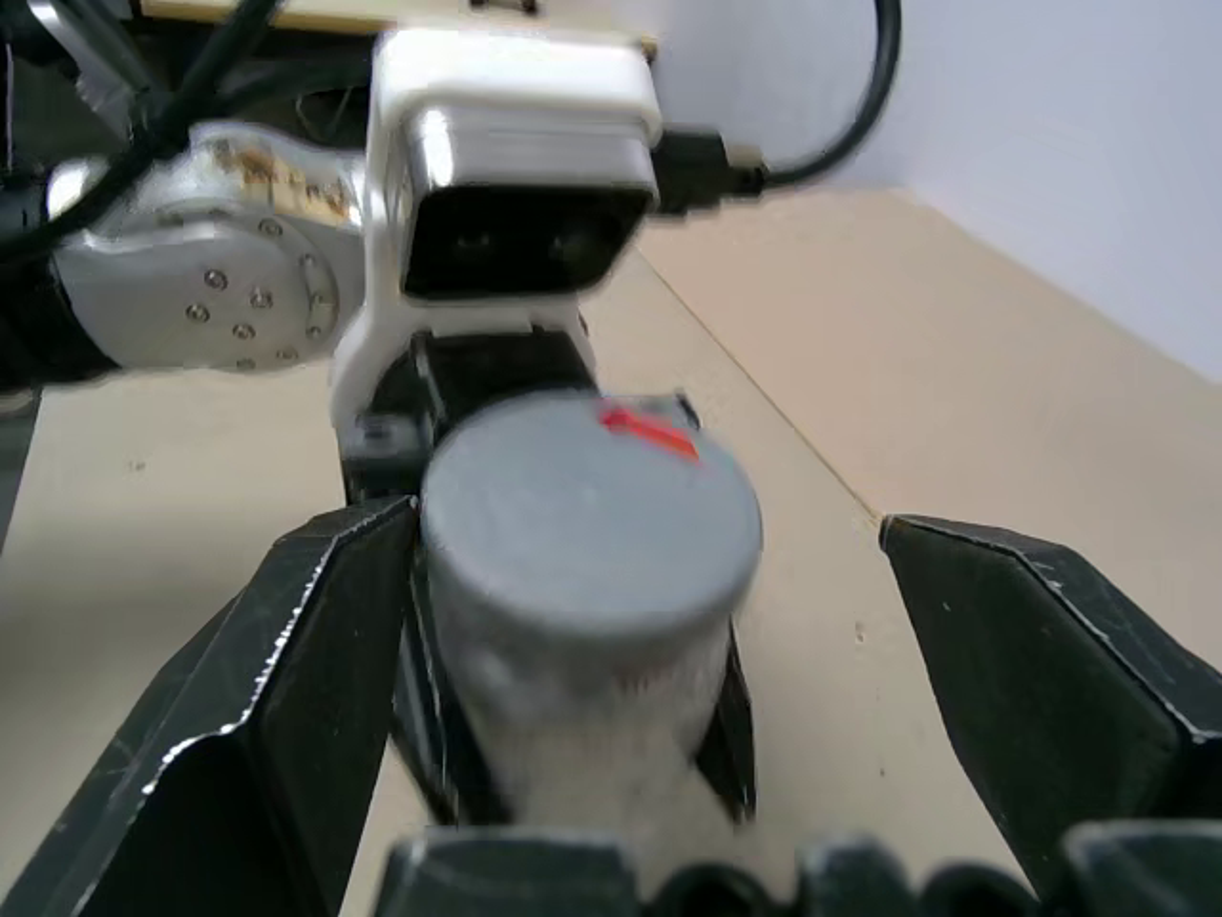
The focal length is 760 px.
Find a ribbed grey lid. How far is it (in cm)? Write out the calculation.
Pixel: (575, 526)
Edges: (424, 509), (760, 533)
Size in the image = sqrt((760 - 424)^2 + (533 - 509)^2) = 337 px
Physical size ≈ 4.3 cm
Distance = focal length * physical size / size in the image = 760 * 4.3 / 337 = 9.7 cm
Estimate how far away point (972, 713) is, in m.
0.081
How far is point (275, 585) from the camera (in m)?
0.070
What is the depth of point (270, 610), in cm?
6.7
